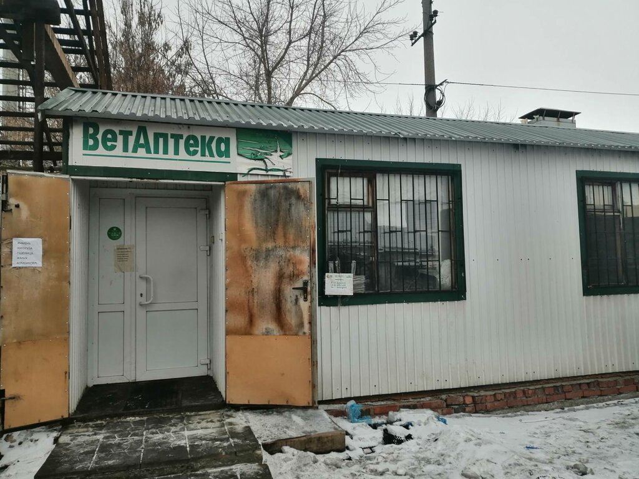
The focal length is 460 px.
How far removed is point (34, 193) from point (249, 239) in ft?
6.34

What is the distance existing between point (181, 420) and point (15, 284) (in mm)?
1878

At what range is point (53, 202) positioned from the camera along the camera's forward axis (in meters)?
4.08

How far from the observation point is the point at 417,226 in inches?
212

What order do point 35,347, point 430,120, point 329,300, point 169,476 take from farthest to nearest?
point 430,120
point 329,300
point 35,347
point 169,476

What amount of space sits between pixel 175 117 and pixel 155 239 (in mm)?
1605

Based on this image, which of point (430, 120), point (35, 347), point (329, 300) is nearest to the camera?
point (35, 347)

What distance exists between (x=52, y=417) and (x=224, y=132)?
121 inches

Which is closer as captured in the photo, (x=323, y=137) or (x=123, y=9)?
(x=323, y=137)

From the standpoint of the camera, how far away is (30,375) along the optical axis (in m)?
3.95

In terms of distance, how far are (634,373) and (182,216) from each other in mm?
6215

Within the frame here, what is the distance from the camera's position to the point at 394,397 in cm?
513

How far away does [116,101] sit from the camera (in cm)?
482

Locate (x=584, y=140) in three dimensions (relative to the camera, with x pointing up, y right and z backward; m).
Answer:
(1.34, 3.60, -6.19)

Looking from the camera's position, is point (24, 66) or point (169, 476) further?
point (24, 66)

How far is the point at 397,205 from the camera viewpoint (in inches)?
209

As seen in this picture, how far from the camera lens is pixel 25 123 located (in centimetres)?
1265

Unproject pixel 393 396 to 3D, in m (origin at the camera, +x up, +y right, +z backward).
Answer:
(-1.77, 0.83, -5.13)

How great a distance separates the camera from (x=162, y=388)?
16.1 ft

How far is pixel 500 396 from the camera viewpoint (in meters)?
5.38

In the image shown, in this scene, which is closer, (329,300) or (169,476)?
(169,476)

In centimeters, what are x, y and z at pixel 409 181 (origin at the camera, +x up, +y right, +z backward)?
(68, 106, -538)

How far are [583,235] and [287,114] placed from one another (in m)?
4.12
